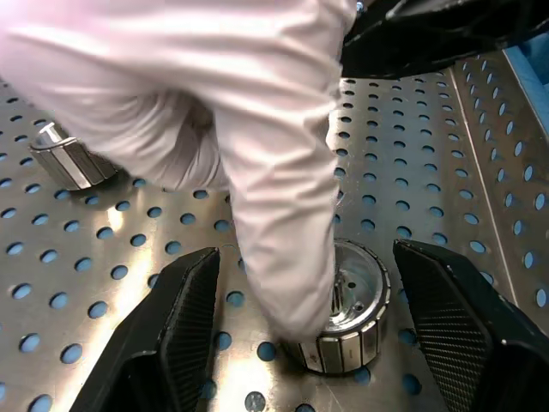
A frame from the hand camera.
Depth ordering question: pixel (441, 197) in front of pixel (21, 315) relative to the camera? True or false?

false

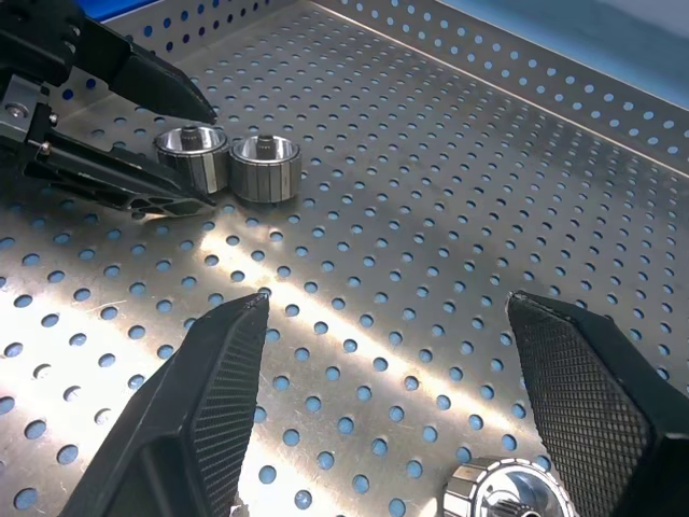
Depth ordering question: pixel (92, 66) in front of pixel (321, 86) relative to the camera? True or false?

true

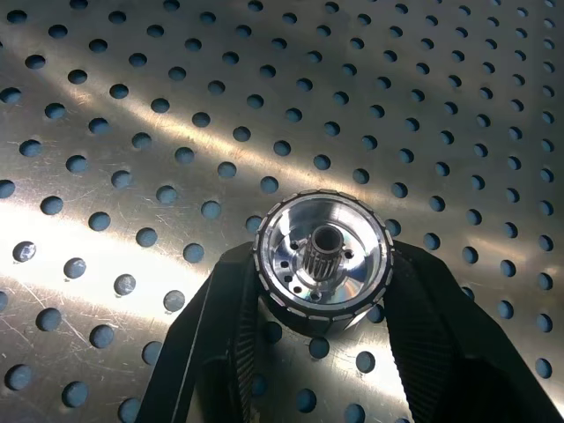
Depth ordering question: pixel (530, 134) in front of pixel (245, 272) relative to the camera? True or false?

false

